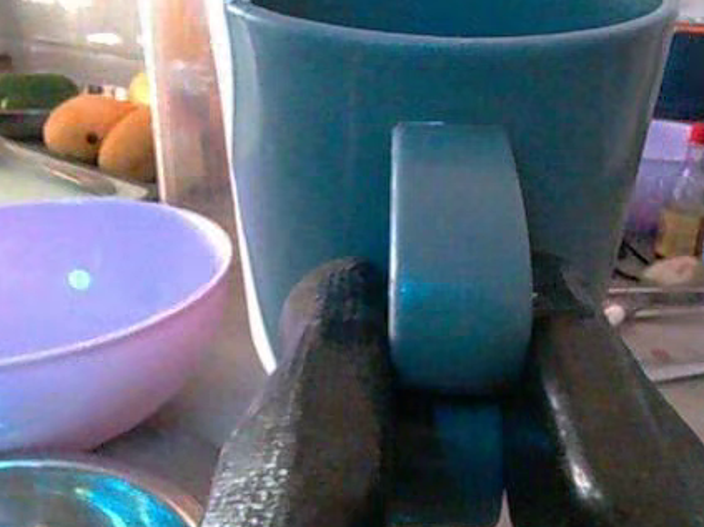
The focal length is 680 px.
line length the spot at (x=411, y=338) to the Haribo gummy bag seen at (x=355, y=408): can't see any Haribo gummy bag
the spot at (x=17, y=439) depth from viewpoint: 0.218 m
